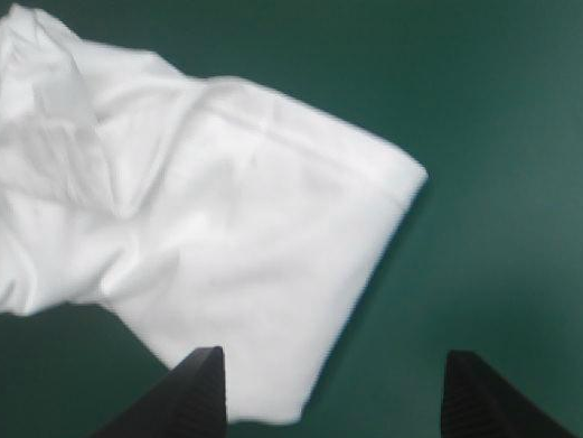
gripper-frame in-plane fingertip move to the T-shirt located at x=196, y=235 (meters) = left by 0.072, down by 0.028
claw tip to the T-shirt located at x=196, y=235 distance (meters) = 0.190
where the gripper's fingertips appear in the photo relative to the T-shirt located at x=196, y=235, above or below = below
